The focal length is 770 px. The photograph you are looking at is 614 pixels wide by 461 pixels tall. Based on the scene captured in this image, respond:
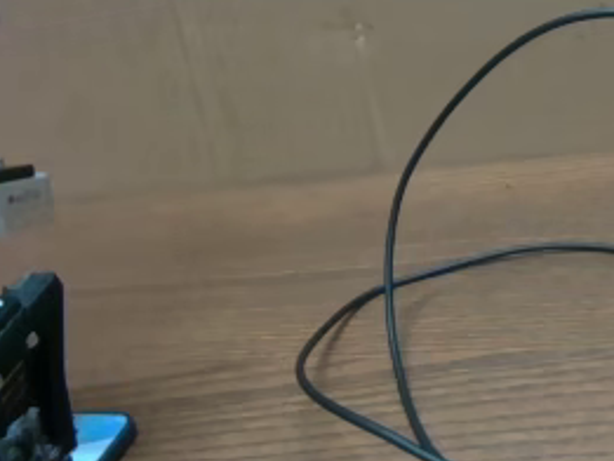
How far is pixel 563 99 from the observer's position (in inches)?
22.79

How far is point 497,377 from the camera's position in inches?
15.06

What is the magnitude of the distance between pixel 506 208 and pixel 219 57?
0.906 ft

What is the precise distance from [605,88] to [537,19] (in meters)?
0.076

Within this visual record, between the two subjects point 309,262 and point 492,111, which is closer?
point 309,262

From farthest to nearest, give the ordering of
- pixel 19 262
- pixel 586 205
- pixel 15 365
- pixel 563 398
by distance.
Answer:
pixel 19 262, pixel 586 205, pixel 563 398, pixel 15 365

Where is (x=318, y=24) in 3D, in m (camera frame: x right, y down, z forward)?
(0.011, -0.165, 0.617)

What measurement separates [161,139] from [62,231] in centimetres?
11.2

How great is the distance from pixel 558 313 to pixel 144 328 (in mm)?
263

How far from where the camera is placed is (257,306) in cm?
50.7

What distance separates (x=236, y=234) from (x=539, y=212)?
0.234m

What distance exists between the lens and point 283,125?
668mm

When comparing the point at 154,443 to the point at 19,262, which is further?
the point at 19,262

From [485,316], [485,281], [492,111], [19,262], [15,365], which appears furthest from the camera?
[19,262]

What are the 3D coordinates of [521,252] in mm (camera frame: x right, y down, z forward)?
(139, 15, 482)

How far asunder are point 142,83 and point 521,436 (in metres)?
0.474

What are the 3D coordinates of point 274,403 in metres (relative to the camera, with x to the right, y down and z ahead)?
(-0.015, 0.090, 0.416)

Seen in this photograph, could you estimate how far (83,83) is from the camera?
0.709 m

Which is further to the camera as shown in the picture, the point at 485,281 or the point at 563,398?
the point at 485,281

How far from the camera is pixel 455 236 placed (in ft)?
1.717

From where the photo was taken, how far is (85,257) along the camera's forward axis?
640mm

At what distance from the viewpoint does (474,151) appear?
62.2cm

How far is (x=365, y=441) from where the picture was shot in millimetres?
371
